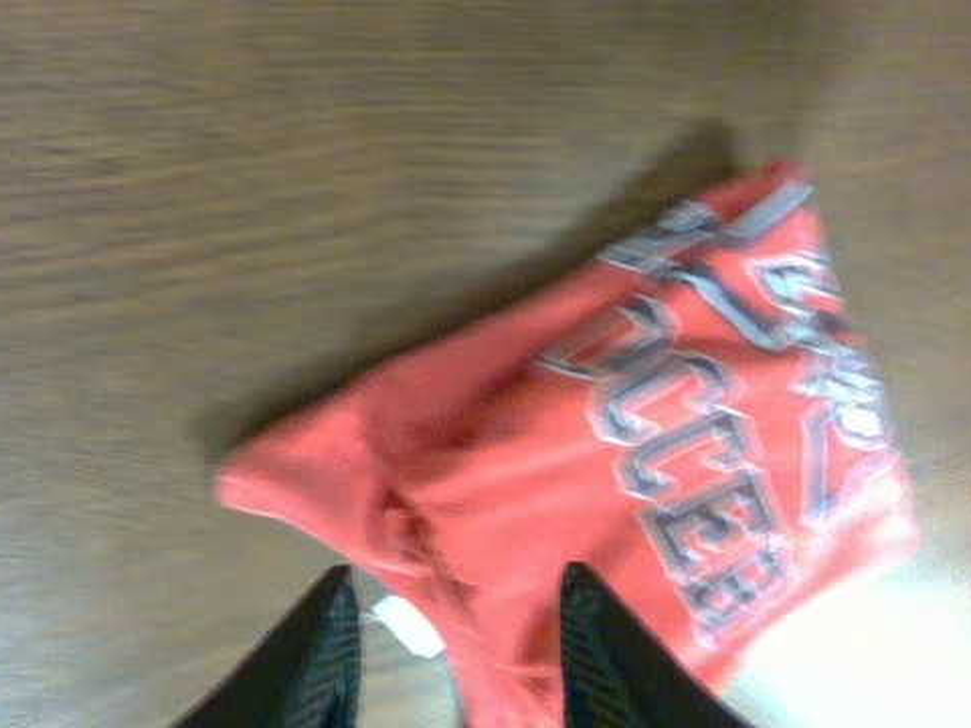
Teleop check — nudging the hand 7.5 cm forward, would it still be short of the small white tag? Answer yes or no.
yes
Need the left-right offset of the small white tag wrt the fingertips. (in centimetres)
left: 2.8 cm
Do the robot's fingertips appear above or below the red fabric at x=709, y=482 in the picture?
below
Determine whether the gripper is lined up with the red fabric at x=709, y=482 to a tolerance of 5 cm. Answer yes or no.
no
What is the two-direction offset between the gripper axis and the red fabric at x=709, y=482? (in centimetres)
right: 9.3 cm, down: 7.8 cm
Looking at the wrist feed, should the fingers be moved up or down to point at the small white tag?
down
